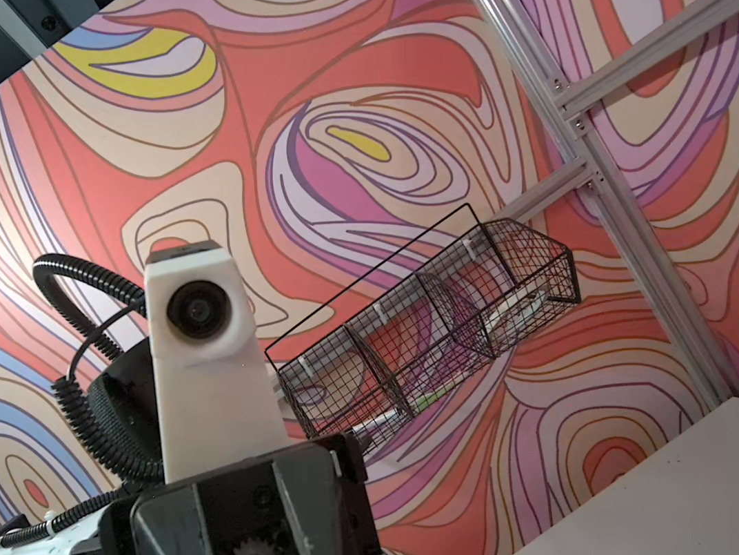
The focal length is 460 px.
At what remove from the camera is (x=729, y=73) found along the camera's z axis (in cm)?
58.8

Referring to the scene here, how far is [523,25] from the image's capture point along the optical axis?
729mm

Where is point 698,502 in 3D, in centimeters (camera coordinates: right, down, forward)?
(38.4, 25.4, 61.3)

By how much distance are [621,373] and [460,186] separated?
36.2 cm

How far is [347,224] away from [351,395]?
233mm

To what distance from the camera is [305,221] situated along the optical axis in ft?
2.230

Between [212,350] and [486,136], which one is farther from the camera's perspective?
[486,136]

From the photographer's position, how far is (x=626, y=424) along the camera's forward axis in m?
0.773

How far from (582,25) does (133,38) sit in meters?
0.598

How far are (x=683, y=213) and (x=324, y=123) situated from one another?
1.629 feet

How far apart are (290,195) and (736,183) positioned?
538 mm

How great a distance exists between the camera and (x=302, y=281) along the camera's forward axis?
0.673m

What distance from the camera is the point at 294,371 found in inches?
25.34

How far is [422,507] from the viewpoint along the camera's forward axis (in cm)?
70.8

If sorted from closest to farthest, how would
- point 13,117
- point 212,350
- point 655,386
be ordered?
point 212,350 → point 13,117 → point 655,386

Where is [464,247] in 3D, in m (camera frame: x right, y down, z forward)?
(0.127, -0.037, 0.702)

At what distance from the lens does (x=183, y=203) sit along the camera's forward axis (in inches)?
25.42

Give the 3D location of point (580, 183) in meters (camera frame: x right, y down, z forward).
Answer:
(0.294, -0.121, 0.755)

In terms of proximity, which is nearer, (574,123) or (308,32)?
(308,32)

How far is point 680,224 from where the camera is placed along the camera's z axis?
727 mm

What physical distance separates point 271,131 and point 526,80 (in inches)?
14.76

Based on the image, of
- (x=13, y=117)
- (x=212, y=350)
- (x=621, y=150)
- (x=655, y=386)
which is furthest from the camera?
(x=655, y=386)

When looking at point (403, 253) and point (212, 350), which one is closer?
point (212, 350)
